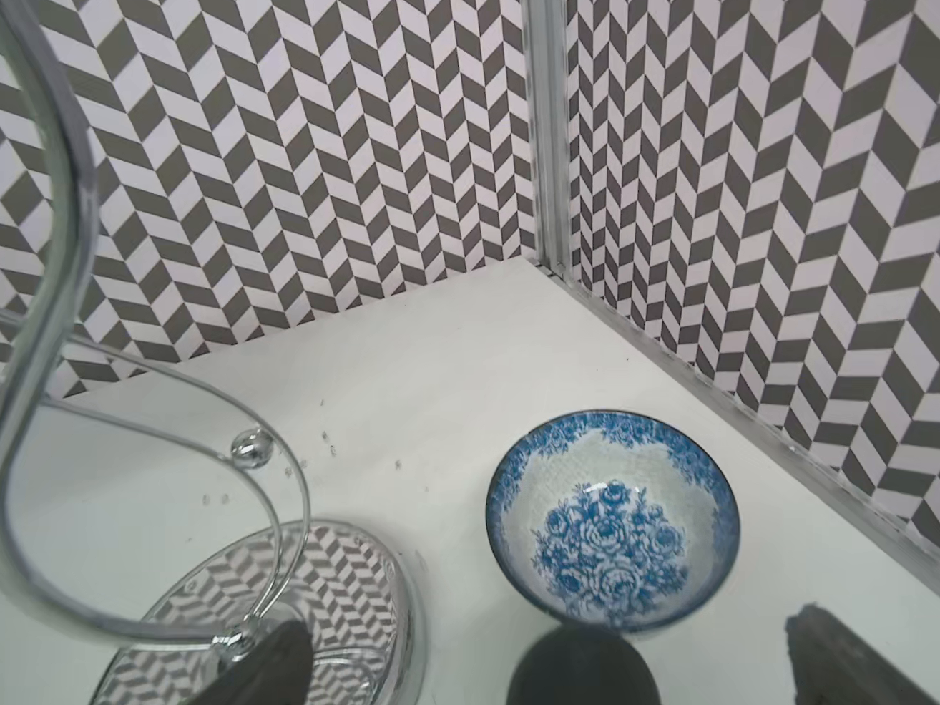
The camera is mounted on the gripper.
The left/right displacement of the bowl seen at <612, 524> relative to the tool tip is 4.9 cm to the right.
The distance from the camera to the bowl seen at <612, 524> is 26.9 cm.
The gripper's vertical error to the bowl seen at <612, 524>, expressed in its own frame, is 11.2 cm down.
